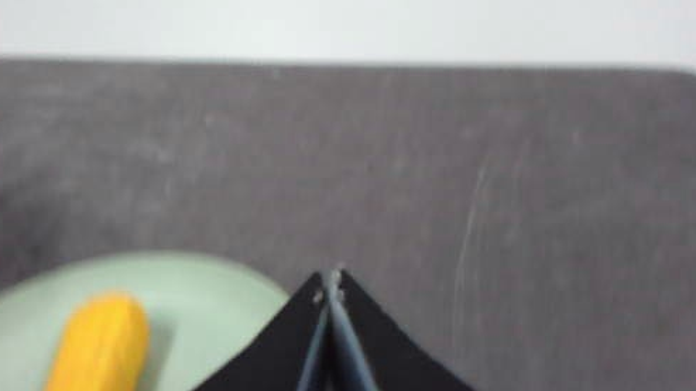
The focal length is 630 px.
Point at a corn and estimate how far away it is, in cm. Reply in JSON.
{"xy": [98, 364], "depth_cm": 29.5}
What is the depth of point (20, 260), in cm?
43.8
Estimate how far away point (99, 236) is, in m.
0.462
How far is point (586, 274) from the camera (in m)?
0.409
